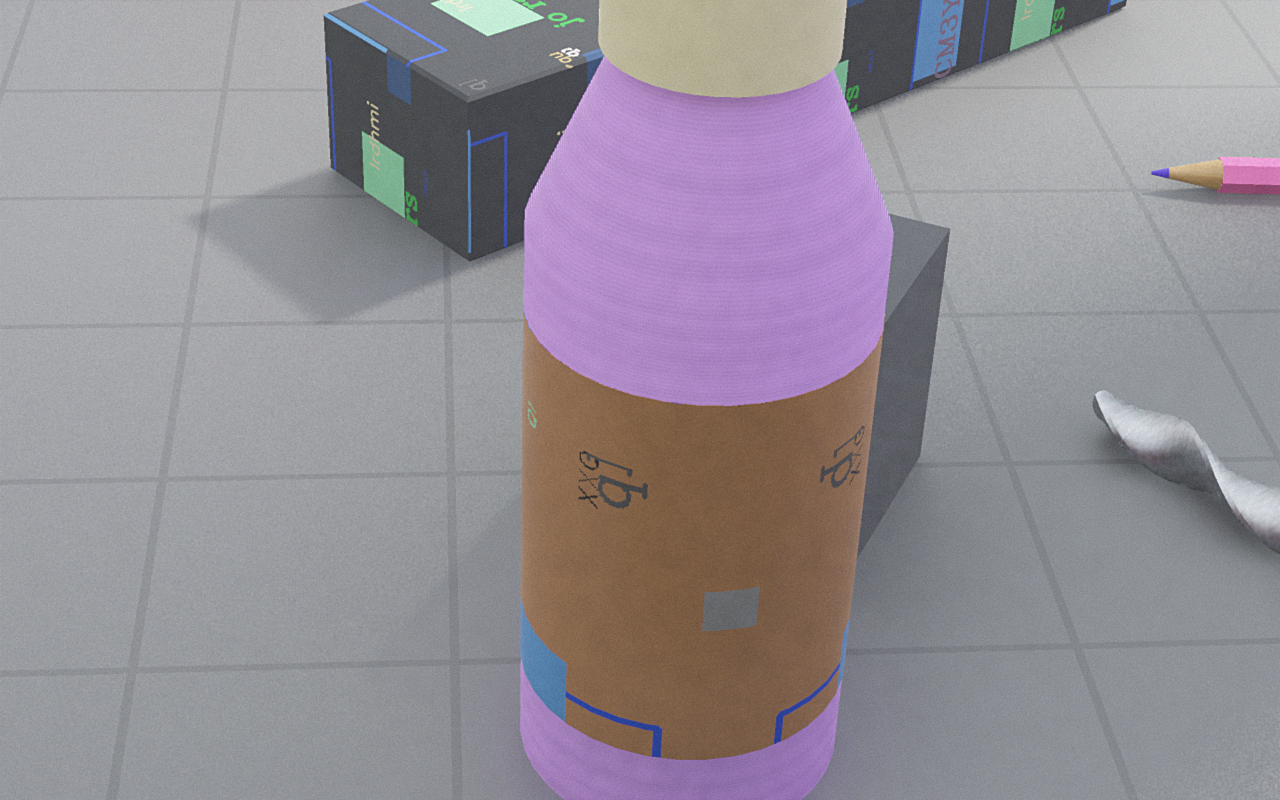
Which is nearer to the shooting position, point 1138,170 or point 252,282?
point 252,282

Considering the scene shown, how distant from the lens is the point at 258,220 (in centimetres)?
45.7

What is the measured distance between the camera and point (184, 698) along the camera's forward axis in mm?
337

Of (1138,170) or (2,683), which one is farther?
(1138,170)

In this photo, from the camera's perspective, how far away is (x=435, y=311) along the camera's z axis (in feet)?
1.41

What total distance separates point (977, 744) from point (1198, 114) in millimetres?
226

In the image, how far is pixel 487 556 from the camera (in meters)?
0.37

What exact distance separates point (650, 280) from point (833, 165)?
0.087 feet

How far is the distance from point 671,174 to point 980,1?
0.891 feet

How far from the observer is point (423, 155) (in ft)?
1.46

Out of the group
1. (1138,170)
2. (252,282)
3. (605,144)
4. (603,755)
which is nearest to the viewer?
(605,144)

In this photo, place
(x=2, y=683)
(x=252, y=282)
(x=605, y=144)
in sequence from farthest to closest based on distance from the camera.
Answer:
1. (x=252, y=282)
2. (x=2, y=683)
3. (x=605, y=144)

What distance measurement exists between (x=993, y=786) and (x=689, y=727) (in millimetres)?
52

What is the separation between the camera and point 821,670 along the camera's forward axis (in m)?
0.31

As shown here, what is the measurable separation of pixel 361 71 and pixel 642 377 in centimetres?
19.6

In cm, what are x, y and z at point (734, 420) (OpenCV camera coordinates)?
(1.2, 0.3, 27.7)

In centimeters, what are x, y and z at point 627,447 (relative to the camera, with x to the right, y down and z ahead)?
(-0.2, 0.6, 28.1)

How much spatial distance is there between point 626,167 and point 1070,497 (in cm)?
14.9

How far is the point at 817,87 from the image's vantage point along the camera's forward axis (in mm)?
269

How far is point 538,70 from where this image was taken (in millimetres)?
436

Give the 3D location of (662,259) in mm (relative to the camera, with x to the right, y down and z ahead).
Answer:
(3, -17, 268)

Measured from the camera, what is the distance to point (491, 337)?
424 millimetres

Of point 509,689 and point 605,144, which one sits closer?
point 605,144
